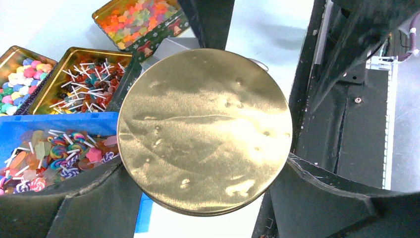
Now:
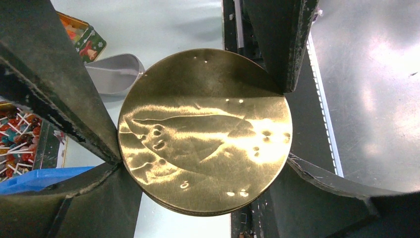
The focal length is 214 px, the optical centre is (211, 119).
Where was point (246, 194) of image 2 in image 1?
moved
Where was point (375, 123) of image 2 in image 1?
out of view
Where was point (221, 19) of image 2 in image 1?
[305, 31]
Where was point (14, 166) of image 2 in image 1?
[89, 105]
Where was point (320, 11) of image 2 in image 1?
[416, 51]
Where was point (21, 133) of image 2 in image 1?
[101, 79]
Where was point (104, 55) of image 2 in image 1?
[186, 35]
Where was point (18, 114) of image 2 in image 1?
[103, 63]
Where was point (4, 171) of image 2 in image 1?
[80, 106]
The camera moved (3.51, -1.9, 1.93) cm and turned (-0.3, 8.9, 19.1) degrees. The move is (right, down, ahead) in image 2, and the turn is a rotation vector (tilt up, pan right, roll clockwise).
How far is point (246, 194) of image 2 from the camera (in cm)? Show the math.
In image 1: it moved, so can't triangulate
Estimated depth: about 8.6 cm
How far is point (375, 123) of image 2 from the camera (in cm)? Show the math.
In image 1: out of view, so can't triangulate
Estimated depth: about 30.7 cm
